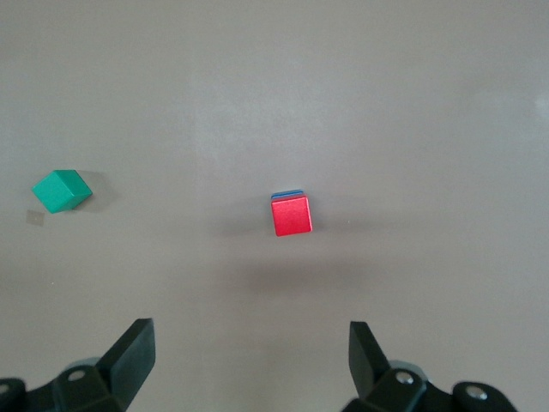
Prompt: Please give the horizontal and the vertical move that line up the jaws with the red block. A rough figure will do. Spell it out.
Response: Right: three centimetres; up: two centimetres.

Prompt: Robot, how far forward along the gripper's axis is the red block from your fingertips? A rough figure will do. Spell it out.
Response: Thirty centimetres.

